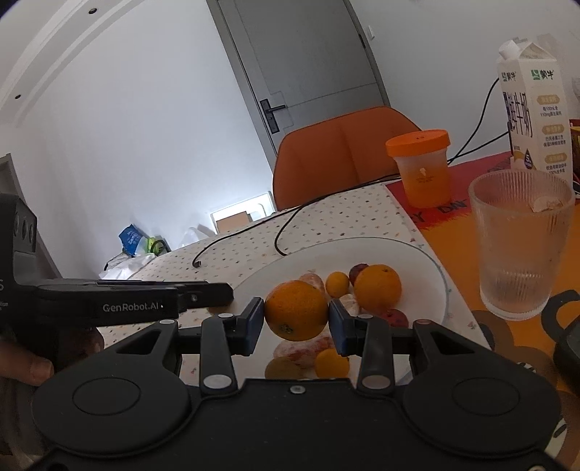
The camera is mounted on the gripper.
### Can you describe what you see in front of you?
I see a plate of fruit on a table in front of my black gripper, with an empty glass, an orange-lidded jar, a carton and a chair around it.

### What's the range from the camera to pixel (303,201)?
29.2 inches.

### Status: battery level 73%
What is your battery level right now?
73%

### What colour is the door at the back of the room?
Grey.

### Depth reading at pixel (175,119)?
64.1 inches.

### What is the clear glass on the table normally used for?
It is used for holding drinks.

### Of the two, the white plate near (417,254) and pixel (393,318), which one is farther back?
The white plate near (417,254).

